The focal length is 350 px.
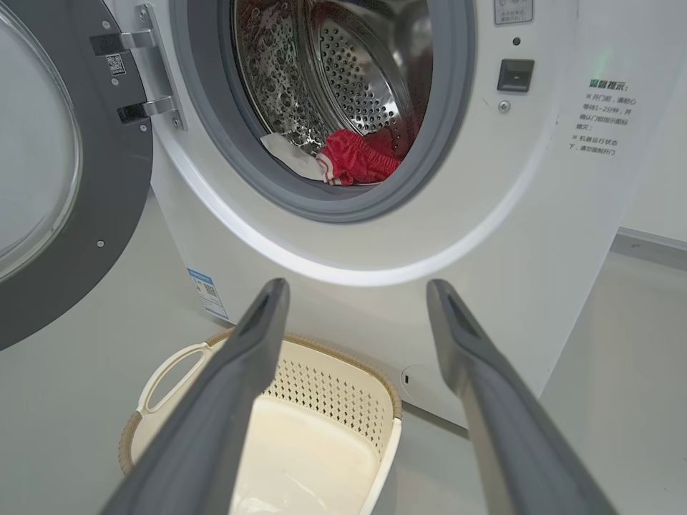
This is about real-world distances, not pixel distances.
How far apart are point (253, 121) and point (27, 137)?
236 millimetres

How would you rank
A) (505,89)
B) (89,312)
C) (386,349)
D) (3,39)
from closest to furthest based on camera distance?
(505,89), (3,39), (386,349), (89,312)

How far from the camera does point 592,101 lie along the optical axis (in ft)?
0.74

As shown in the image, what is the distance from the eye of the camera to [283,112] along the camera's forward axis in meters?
0.58

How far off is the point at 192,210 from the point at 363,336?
292mm

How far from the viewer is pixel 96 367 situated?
61.7cm

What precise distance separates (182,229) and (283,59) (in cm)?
34.7

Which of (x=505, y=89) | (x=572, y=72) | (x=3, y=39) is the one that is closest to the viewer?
(x=572, y=72)

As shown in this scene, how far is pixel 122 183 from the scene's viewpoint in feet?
1.32

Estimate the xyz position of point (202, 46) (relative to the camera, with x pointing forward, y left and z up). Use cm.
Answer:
(39.0, 15.1, 22.5)

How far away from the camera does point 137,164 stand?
413mm

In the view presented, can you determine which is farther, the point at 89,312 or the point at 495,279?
the point at 89,312

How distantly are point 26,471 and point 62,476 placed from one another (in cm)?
6.0

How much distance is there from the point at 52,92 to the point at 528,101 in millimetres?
413

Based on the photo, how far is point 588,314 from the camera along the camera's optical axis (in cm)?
66.6

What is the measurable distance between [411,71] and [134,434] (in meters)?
0.66

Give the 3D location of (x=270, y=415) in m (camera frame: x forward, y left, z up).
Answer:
(0.516, 0.110, -0.237)

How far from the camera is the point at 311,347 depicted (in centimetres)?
45.7

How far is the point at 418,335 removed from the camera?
16.05 inches

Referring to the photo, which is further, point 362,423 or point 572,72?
point 362,423

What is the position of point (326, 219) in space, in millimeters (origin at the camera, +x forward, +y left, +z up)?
(402, 20, 43)

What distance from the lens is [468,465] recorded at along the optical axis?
1.487 feet

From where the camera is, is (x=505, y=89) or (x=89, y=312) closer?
(x=505, y=89)
